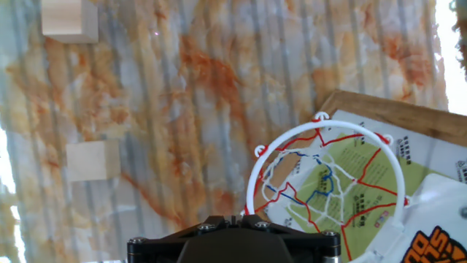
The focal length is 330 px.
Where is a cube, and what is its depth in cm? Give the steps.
Location: (93, 156)
Edge pixels: (92, 142), (95, 179)
Size in the image = √((95 − 92)² + (179 − 142)²) = 37 px
Real size ≈ 5.7 cm
Depth = focal length × real size / size in the image = 330 × 5.7 / 37 = 50.8 cm
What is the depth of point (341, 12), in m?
0.547
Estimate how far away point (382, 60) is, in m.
0.550
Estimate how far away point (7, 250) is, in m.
0.577
